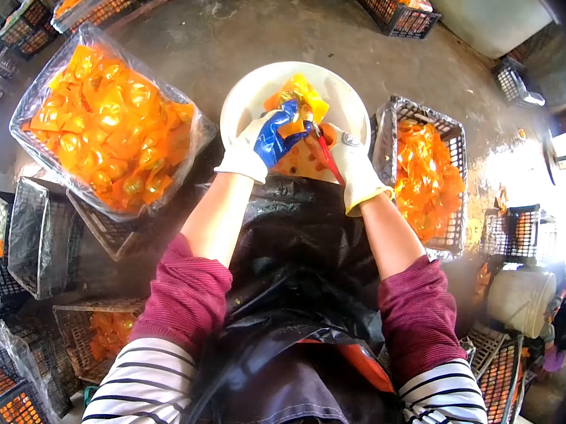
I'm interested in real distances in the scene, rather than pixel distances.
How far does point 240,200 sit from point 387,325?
0.265 meters

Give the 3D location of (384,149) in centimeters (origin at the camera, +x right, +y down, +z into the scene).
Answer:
(29.7, -17.6, 62.1)

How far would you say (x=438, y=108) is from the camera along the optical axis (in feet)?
2.761

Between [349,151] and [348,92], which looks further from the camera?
[348,92]

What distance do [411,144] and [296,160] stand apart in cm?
38.5

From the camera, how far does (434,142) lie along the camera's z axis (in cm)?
64.7

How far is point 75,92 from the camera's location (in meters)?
0.330

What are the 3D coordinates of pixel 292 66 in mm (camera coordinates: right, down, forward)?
(31, -327, 460)

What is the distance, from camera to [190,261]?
0.248 meters

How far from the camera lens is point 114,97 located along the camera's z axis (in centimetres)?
38.5

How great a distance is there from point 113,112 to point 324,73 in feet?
1.595

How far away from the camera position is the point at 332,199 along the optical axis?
0.406m

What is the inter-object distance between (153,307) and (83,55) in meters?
0.561

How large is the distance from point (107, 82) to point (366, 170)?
0.567m

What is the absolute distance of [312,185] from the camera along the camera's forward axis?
419 millimetres

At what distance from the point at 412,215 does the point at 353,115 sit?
1.198 ft

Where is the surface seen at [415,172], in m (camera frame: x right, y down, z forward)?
(0.393, -0.115, 0.611)

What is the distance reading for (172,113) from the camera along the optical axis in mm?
480

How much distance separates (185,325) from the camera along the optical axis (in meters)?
0.196

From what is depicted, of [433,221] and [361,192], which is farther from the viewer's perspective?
[433,221]
